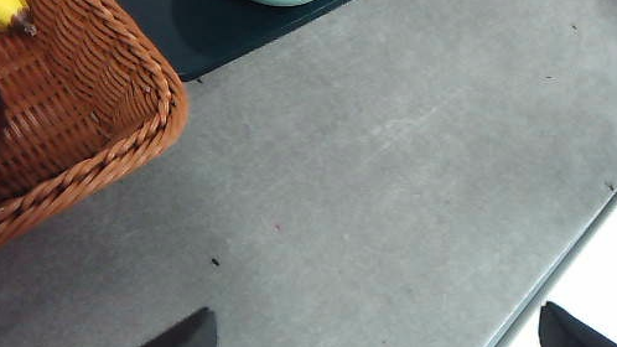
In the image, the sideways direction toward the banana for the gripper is left.
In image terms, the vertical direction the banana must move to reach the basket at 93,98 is down.
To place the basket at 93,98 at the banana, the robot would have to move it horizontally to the left in the image.
